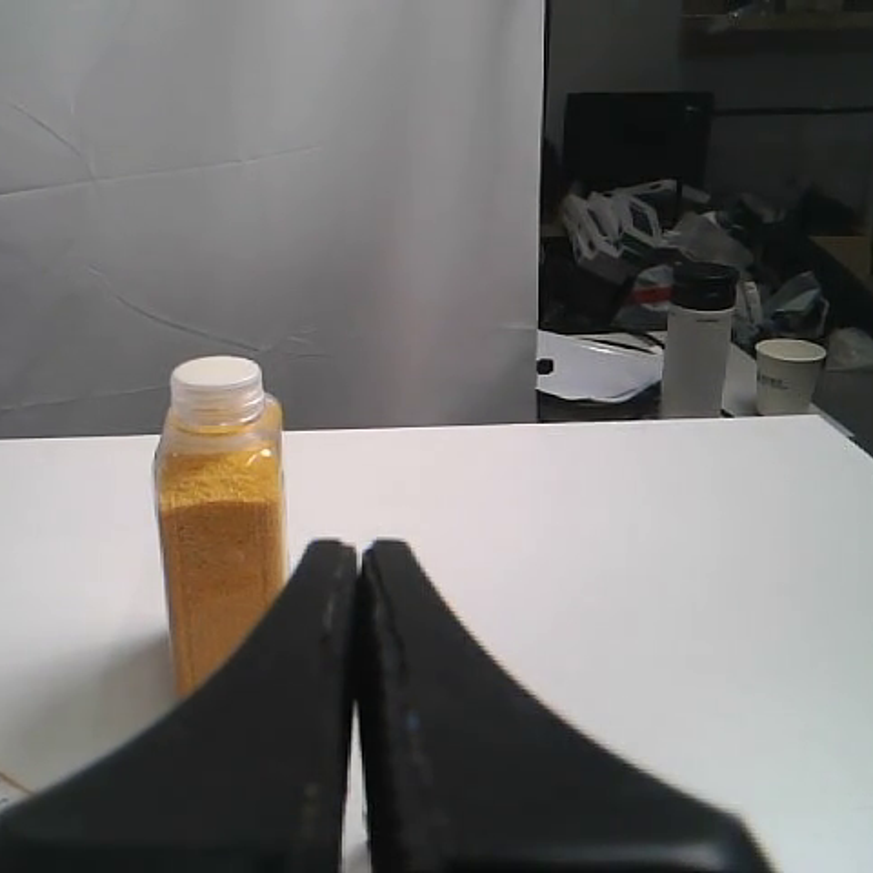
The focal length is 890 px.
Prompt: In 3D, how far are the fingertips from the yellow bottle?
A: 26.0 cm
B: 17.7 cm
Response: A

